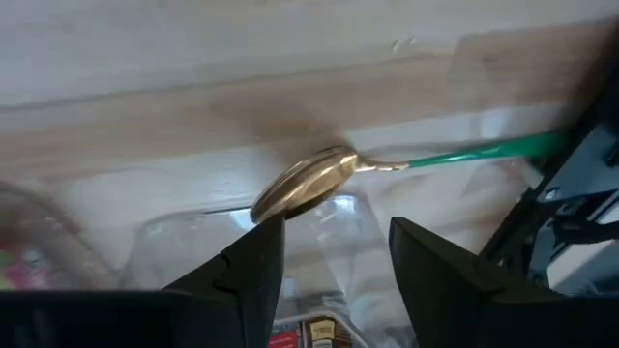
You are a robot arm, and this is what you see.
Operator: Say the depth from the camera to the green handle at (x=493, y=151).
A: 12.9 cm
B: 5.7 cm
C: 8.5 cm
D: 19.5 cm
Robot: D
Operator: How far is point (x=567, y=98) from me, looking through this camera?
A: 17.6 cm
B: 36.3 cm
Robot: A
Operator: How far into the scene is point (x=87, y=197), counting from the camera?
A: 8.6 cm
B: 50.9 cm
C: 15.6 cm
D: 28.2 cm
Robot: C
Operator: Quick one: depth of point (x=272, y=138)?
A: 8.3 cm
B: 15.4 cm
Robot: B
